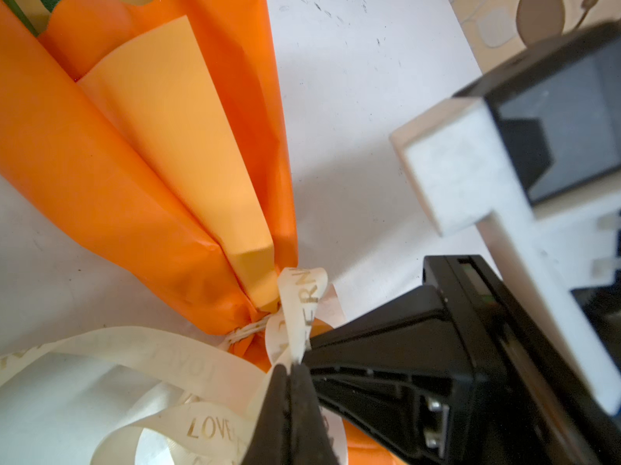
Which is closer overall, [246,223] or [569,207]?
[569,207]

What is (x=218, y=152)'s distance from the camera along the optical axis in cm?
12.6

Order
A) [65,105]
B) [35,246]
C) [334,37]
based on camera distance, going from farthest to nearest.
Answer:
[334,37]
[35,246]
[65,105]

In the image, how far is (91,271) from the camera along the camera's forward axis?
0.149 m

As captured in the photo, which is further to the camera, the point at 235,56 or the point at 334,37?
the point at 334,37

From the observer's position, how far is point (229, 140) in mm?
125

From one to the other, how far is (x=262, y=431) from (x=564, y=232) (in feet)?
0.328

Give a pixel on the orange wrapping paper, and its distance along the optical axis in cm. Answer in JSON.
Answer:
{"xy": [122, 181], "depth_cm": 11.7}

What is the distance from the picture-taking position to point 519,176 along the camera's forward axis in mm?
79

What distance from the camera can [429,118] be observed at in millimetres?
85

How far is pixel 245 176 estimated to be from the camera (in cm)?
13.5

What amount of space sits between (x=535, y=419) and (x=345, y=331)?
70 mm

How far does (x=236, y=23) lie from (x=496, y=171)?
146mm

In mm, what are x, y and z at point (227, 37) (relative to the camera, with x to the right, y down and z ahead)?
(-47, -102, 141)

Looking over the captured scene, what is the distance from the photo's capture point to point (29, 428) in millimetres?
125

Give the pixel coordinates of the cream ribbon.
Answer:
[179, 363]

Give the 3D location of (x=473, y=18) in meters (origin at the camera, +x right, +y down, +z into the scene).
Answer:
(0.305, -0.378, 0.514)

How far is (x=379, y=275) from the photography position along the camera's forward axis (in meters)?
0.268

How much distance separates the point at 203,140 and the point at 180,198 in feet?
0.106
